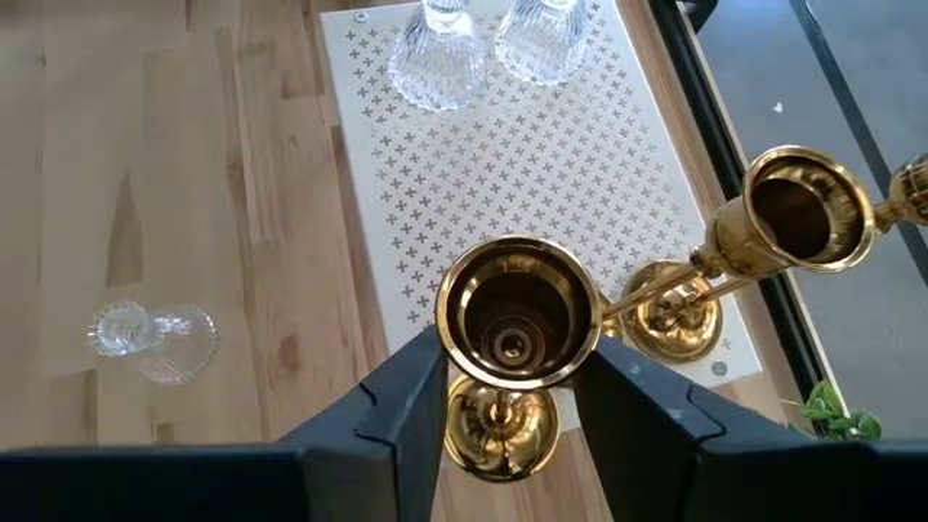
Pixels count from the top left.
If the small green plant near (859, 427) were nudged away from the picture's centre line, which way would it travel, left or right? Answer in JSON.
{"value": "right"}
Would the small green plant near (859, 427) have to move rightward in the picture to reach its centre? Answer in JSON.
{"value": "no"}
